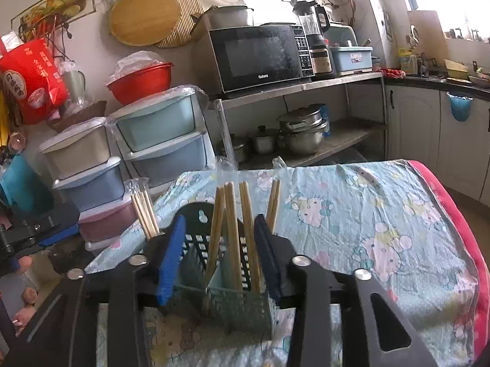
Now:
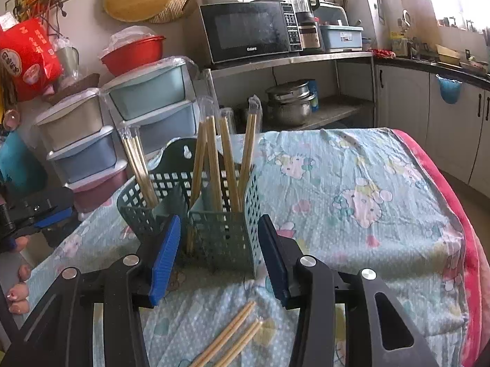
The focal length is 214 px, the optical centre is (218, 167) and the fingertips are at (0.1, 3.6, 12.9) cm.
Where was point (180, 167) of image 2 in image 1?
[195, 230]
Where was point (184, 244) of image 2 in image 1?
[198, 302]
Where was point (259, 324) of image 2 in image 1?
out of view
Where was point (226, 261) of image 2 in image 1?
[243, 326]
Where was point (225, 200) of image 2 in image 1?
[245, 271]
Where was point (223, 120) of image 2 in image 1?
[244, 185]
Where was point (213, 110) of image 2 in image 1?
[232, 172]
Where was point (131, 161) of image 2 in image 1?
[141, 220]
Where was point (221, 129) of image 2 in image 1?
[241, 194]
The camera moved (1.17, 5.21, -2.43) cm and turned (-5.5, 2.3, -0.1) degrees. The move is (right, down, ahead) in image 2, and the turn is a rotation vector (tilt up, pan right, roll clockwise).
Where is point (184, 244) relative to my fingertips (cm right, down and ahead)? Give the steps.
Same point in image 1: (198, 302)
Lens distortion: too large to triangulate
Depth by eye ~ 25.4 cm
Right of the camera ~ -4.4 cm
Down from the camera ~ 9.7 cm
Offset = (right, down, depth) - fingertips = (-4.4, 9.7, 25.4) - (0.1, 3.6, 12.9) = (-4.5, 6.1, 12.5) cm
Would the fingertips close on that exact spot? no
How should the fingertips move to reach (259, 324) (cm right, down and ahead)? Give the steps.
Same point in image 1: out of view, so can't triangulate
Depth by eye ~ 17.8 cm
Right of the camera ~ 4.3 cm
Down from the camera ~ 16.6 cm
Offset = (right, down, depth) - fingertips = (4.3, 16.6, 17.8) - (0.1, 3.6, 12.9) = (4.2, 13.0, 4.9) cm
Would the fingertips close on that exact spot? no
